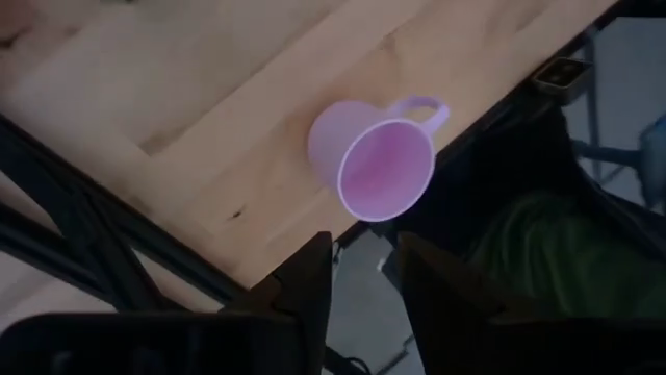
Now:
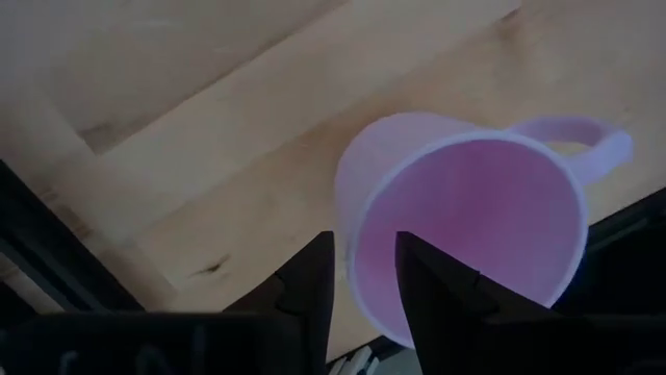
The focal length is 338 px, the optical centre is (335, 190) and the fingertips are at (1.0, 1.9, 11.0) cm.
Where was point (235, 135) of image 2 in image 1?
[242, 129]
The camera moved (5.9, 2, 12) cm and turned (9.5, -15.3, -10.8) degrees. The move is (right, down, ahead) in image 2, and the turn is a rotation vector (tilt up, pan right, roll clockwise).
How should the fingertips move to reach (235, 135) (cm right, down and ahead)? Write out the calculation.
Same point in image 1: (242, 129)
Lens distortion: small
Corrected for the turn = (242, 129) rotated by (-9.5, 15.3, 10.8) degrees = (342, 180)
Disparity in x = 342 - 235 = 107 px
Pixels from centre = 342 - 335 = 7 px
Depth = (focal length · move right - pixels from centre · move ahead) / disparity = (338 · 5.9 - 7 · 12) / 107 = (1994.2 - 84) / 107 = 1910.2 / 107 = 17.9 cm
Right of the camera = (x - centre x) · depth / focal length = (235 - 335) · 17.9 / 338 = -5.3 cm
Down from the camera = (y - centre y) · depth / focal length = (135 - 190) · 17.9 / 338 = -2.9 cm
Offset = (right, down, depth) - fingertips = (-5.3, -2.9, 17.9) - (1.0, 1.9, 11.0) = (-6.3, -4.8, 6.9) cm
Between the fingers? no
